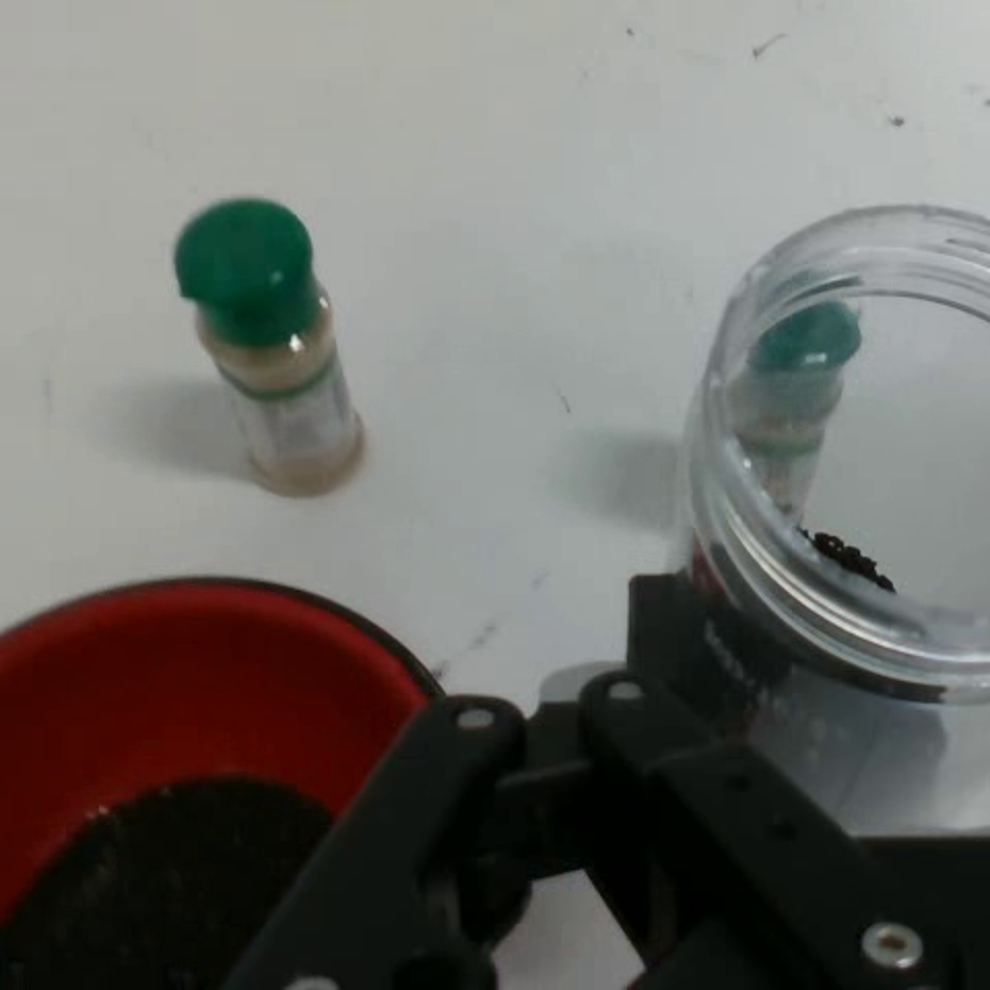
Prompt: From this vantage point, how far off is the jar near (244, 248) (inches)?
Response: 13.2in

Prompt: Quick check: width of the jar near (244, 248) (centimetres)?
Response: 3.3cm

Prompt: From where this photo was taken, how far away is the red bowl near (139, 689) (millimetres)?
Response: 336mm

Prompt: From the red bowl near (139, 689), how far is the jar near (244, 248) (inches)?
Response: 4.8in

